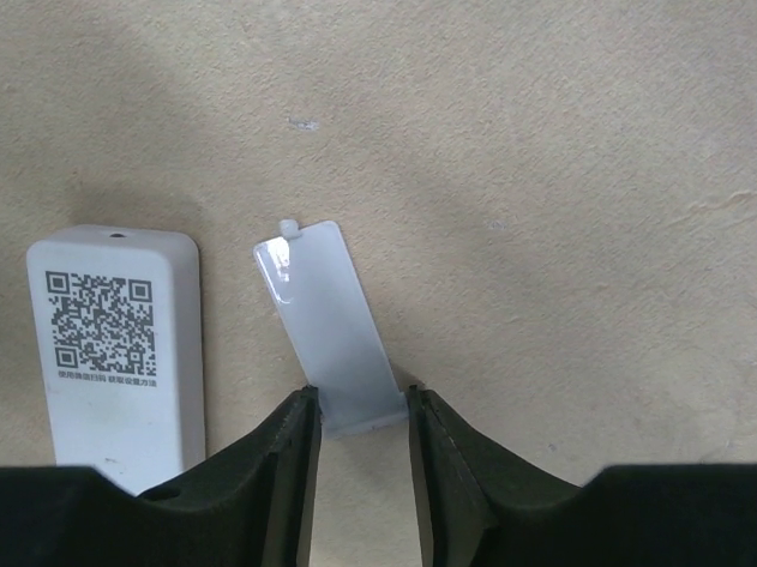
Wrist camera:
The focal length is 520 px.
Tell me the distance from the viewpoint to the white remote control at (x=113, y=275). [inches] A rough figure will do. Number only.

5

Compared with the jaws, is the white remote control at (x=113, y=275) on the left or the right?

left

